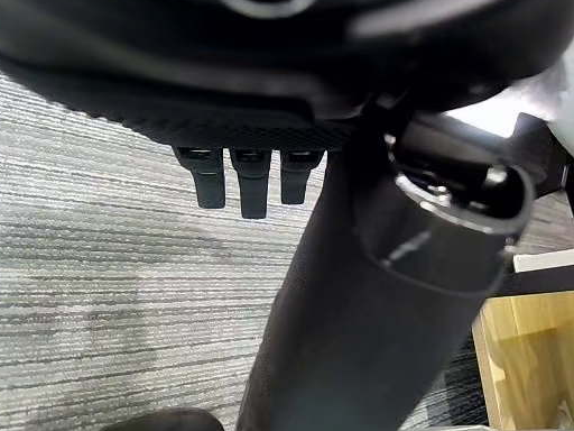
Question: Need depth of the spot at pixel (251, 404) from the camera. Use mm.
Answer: I'd say 85 mm.

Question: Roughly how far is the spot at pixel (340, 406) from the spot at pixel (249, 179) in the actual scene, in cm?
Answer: About 10.4 cm apart.

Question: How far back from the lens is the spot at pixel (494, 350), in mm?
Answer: About 365 mm.

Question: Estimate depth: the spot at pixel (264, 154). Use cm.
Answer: That's 11.8 cm.

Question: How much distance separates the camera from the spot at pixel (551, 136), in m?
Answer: Looks like 0.707 m.

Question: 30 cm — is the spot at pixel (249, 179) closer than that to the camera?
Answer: Yes.

